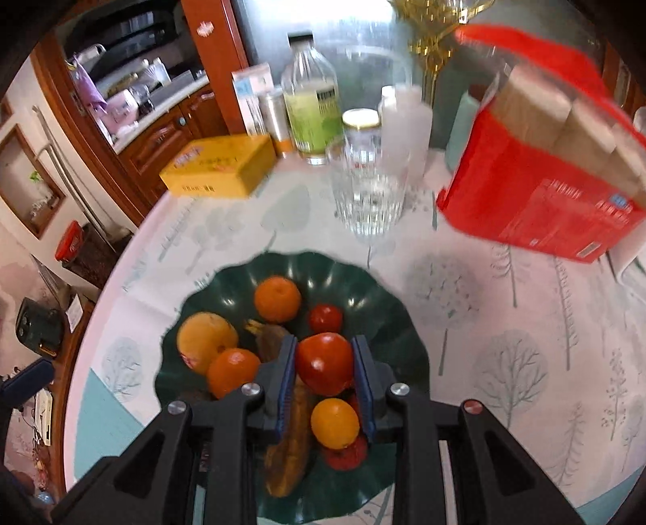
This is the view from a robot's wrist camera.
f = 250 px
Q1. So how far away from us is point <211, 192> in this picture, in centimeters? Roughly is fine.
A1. 33

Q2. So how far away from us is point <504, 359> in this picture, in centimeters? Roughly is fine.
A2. 18

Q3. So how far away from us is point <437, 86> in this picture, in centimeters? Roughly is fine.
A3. 27

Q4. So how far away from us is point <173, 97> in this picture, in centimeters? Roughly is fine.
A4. 86

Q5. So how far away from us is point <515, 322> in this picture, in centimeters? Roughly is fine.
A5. 19

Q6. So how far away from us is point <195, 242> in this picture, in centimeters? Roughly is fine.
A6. 29

